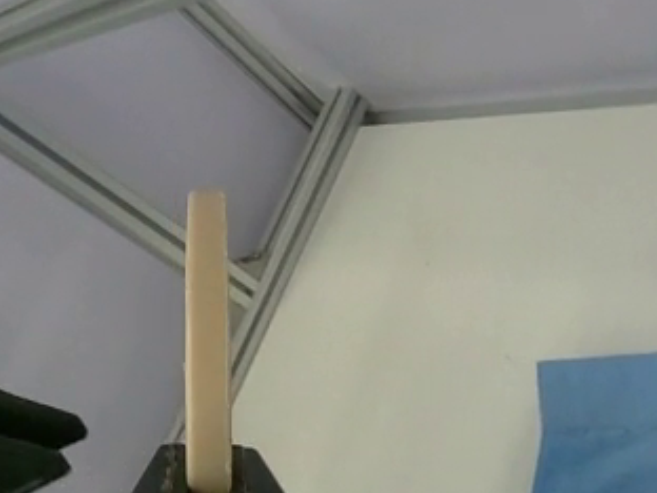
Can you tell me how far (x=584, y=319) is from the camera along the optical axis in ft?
2.50

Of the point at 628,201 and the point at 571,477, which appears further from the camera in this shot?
the point at 628,201

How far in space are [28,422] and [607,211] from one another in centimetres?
58.4

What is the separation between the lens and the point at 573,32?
0.84m

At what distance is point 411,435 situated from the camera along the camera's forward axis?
804 millimetres

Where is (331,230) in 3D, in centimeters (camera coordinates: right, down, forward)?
(0.1, -1.8, 105.2)

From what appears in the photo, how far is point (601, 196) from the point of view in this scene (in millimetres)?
822

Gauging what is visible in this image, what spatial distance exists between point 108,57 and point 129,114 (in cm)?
6.8

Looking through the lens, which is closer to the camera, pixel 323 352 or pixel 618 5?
pixel 618 5

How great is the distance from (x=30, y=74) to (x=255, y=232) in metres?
0.36

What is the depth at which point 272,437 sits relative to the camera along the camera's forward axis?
921mm

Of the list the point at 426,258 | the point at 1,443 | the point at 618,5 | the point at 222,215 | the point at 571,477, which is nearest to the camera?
the point at 222,215

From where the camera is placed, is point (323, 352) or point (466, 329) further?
point (323, 352)

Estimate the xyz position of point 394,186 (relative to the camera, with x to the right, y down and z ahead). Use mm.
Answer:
(76, -69, 1019)

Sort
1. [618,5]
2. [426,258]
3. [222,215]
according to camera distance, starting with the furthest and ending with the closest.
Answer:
[426,258], [618,5], [222,215]

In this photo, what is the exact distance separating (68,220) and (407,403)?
0.43 metres

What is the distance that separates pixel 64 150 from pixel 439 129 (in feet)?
1.46

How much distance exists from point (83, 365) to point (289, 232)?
0.31 meters

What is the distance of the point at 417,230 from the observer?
3.131 feet

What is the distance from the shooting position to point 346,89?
111.2 cm

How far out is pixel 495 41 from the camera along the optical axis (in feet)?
2.94

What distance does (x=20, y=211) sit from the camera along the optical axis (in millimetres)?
881

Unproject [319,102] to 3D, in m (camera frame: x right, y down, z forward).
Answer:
(-0.017, -0.194, 1.165)
